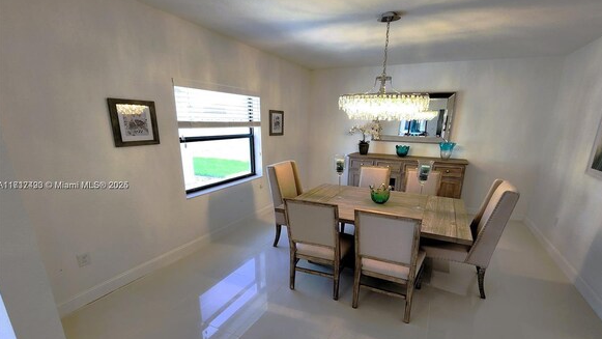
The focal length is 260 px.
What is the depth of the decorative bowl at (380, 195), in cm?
248.8
